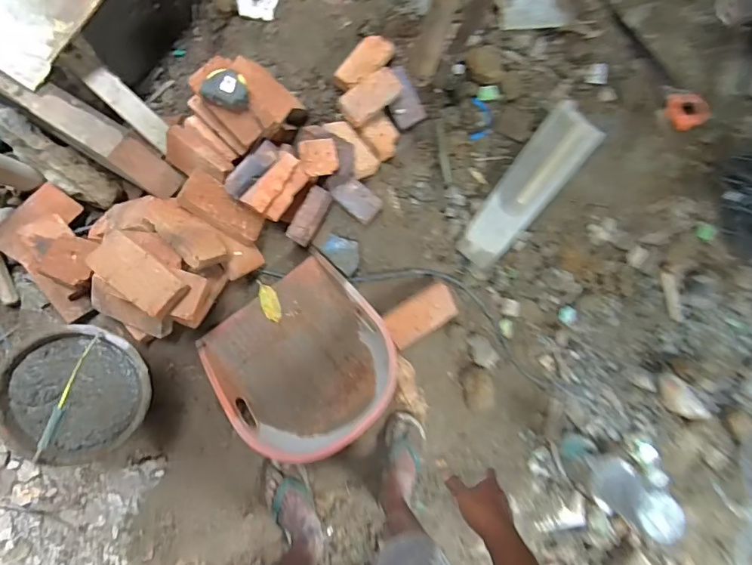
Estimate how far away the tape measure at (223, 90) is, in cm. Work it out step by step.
Edges: (198, 91), (249, 91)
True size ≈ 11.4 cm
Size in the image = 249 - 198 = 51 px
Focal length ≈ 440 px
Distance from the camera = focal length × true size / size in the image = 440 × 11.4 / 51 = 98.4 cm
